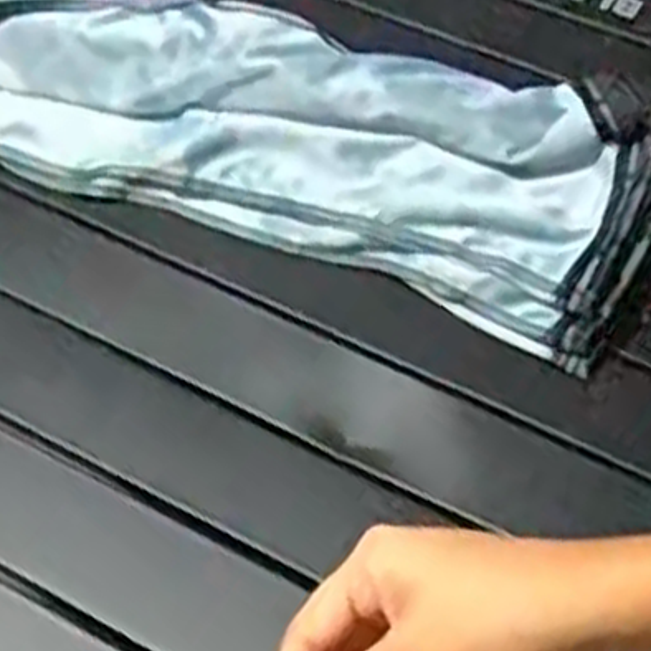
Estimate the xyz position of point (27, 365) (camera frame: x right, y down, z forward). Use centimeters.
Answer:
(-13.8, 1.9, 57.0)

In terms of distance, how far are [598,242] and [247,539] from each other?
0.728ft

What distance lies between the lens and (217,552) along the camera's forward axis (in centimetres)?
51.8

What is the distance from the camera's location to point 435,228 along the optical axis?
598 millimetres

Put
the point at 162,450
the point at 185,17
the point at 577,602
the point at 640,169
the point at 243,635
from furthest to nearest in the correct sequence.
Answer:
the point at 185,17, the point at 640,169, the point at 162,450, the point at 243,635, the point at 577,602

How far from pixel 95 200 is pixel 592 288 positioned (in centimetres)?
26.3

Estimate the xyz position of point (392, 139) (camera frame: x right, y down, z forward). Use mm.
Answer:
(35, -98, 629)

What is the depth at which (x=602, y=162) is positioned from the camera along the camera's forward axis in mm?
611

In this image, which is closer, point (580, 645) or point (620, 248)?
point (580, 645)

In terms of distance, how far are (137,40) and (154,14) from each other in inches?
0.76

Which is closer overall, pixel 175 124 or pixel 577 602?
pixel 577 602

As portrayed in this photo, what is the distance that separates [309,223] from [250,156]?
0.05 meters

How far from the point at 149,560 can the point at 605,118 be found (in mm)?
314

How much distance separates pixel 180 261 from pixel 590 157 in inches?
8.59

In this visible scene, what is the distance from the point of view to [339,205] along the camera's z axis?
61.4cm

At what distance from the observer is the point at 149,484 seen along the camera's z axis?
53.7cm

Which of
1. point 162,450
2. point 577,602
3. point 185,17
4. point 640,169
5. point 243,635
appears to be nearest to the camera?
point 577,602

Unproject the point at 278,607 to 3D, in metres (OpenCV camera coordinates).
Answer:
(-0.019, 0.116, 0.499)

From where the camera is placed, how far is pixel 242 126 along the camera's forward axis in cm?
63.7

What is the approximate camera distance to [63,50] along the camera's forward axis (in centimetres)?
67.8

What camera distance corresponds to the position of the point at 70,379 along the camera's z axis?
0.57 meters

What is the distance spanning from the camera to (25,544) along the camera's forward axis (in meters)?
0.53

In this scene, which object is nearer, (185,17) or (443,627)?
(443,627)
